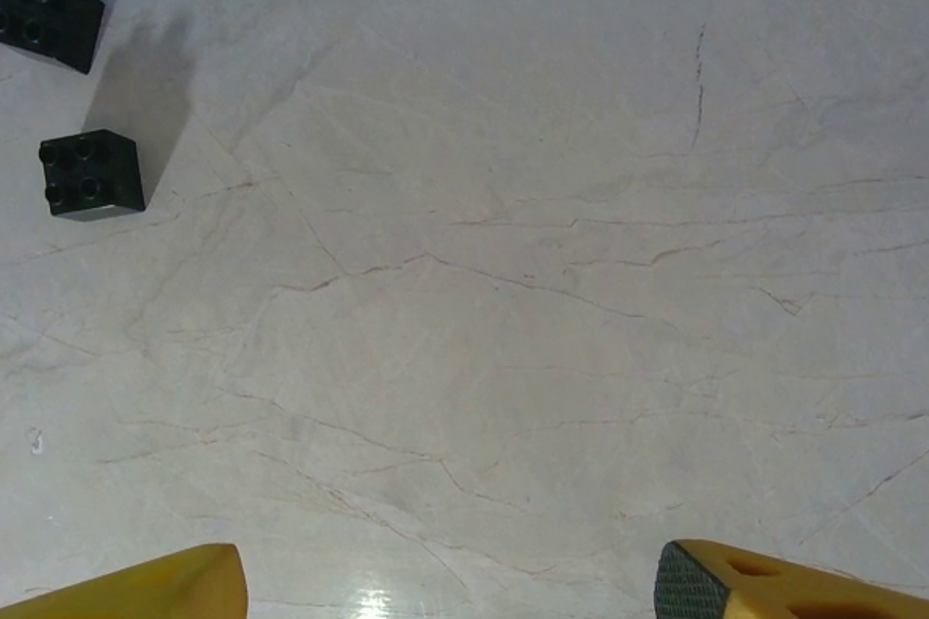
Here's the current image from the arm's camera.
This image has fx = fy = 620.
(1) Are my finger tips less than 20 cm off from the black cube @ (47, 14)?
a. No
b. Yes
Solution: a
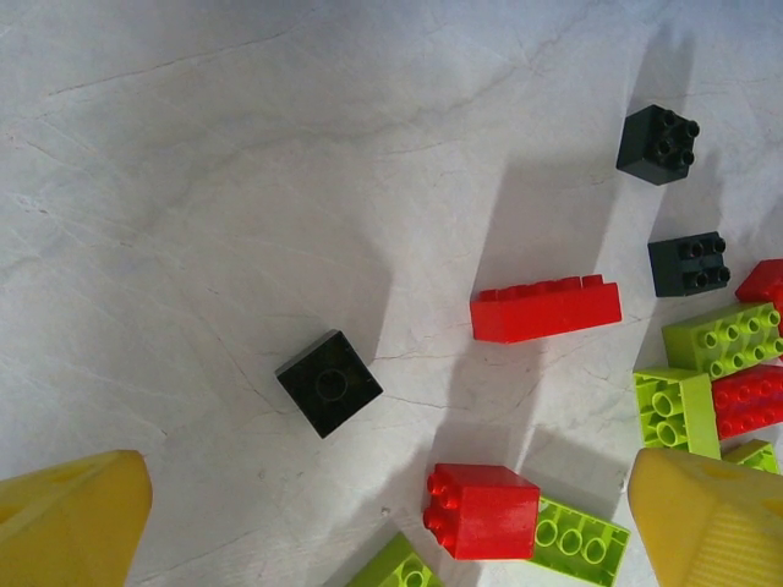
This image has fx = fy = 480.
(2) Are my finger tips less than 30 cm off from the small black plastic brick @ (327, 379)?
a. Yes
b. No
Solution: a
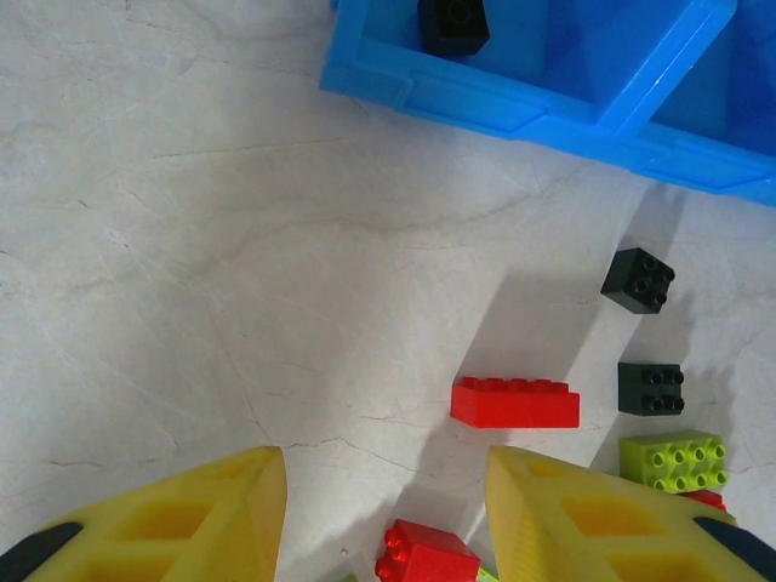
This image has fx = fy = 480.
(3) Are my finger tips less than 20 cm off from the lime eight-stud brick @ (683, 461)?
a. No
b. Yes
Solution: a
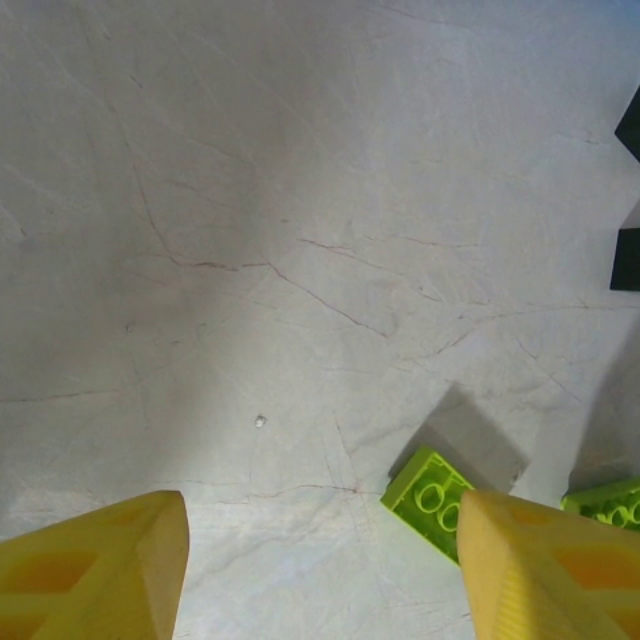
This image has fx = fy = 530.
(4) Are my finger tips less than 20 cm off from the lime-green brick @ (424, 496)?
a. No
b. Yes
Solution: b
